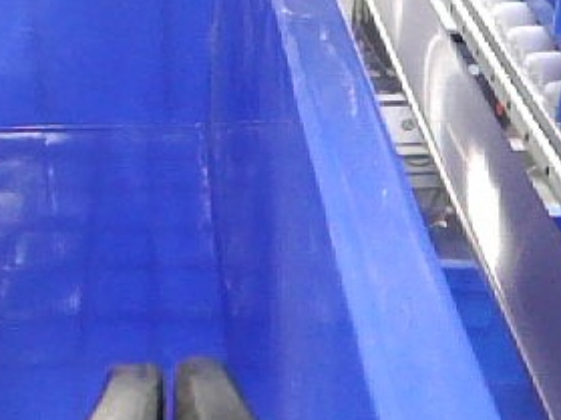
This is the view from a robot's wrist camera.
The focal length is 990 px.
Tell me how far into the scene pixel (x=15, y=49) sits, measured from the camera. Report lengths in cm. About 50.0 centimeters.
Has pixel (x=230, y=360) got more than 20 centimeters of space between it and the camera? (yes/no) Yes
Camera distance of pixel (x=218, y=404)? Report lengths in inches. Looks like 4.1 inches.
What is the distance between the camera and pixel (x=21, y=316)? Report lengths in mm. Approximately 403 millimeters.
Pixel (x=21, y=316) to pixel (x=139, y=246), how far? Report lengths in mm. Around 67 millimeters, point to point.
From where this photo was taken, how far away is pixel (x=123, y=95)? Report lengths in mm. Looks like 521 millimeters.
